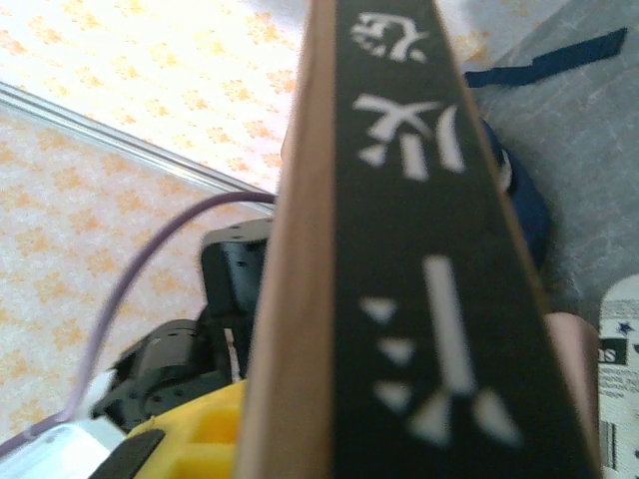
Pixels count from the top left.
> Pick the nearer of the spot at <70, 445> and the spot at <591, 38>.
spot at <70, 445>
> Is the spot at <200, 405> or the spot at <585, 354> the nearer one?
spot at <200, 405>
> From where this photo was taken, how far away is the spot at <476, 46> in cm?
50
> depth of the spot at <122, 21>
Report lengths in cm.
58
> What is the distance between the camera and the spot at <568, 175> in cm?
35
